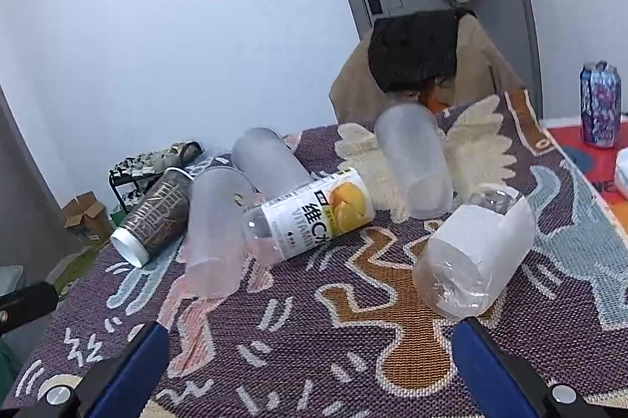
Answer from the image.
How long does the white label at (330, 206) measure from end to end (mm)?
Answer:
104
What does the white label at (330, 206) measure across (mm)?
Answer:
59
